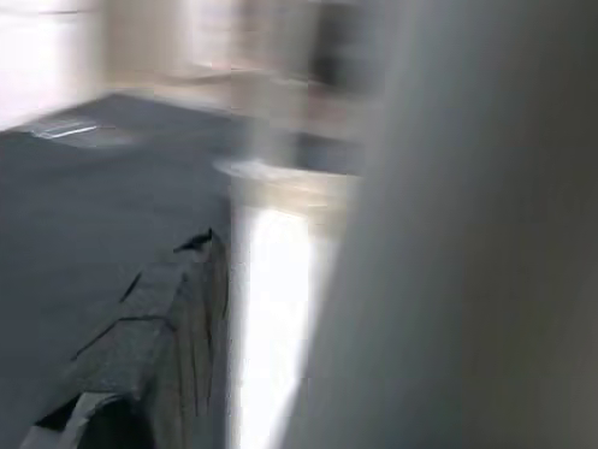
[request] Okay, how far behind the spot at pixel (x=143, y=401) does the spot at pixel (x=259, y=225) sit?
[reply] 41.8 cm
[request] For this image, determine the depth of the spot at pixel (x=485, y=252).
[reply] 4.5 cm
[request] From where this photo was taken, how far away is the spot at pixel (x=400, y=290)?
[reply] 5.1 cm
